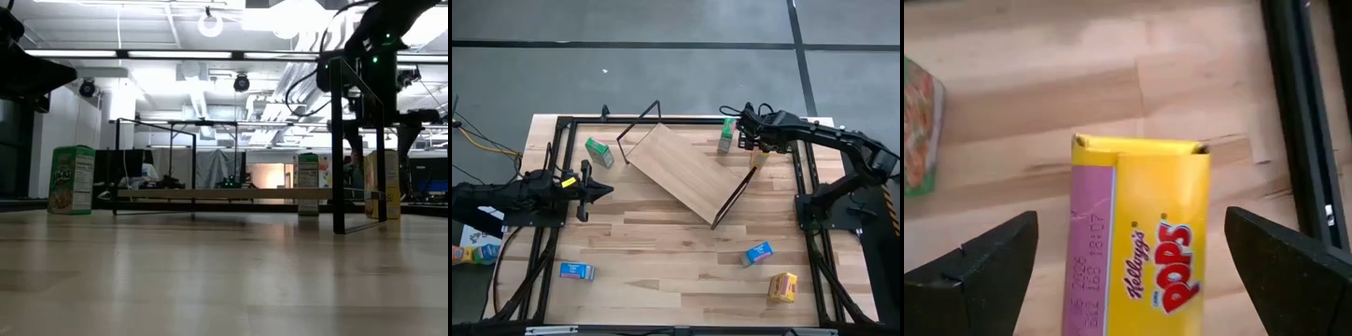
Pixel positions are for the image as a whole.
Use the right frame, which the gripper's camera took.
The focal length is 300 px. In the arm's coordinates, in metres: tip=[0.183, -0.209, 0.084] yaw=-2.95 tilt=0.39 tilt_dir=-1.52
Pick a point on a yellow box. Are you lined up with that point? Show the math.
Yellow box: at (1140, 233)
Where the gripper would land: (1136, 220)
Gap right in the image ≈ -0.003 m
Gap up in the image ≈ 0.001 m
Image right, in the arm's axes = (cos(yaw), sin(yaw)) = (cos(-2.95), sin(-2.95)) = (-0.982, -0.190)
Image up, in the arm's axes = (-sin(yaw), cos(yaw)) = (0.190, -0.982)
Move = gap right × image right + gap up × image up = -0.003 × (-0.982, -0.190) + 0.001 × (0.190, -0.982) = (0.003, 0.000) m
Target = tip + move = (0.183, -0.209) + (0.003, 0.000) = (0.186, -0.209) m
Distance to move = √(0.003² + 0.000²) = 0.003 m
Lined up (within 0.02 m)? 0.003 < 0.02, so yes
